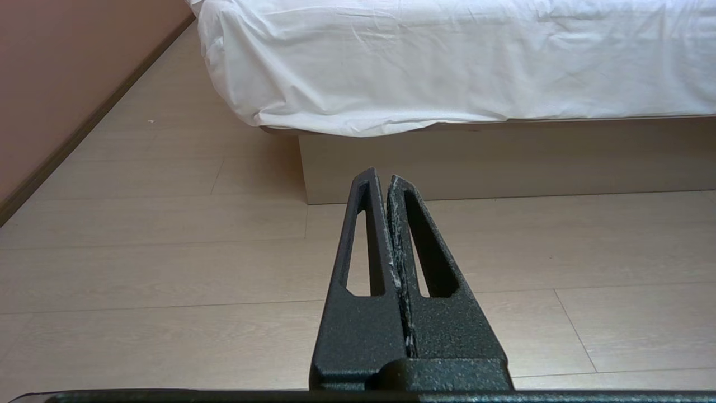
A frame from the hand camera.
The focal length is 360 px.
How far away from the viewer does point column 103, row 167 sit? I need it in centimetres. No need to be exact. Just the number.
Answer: 121
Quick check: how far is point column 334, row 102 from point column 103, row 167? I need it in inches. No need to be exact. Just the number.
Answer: 36
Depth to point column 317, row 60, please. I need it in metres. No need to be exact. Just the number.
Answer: 0.75
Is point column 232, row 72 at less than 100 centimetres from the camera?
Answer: yep
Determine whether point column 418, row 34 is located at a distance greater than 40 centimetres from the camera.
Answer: yep
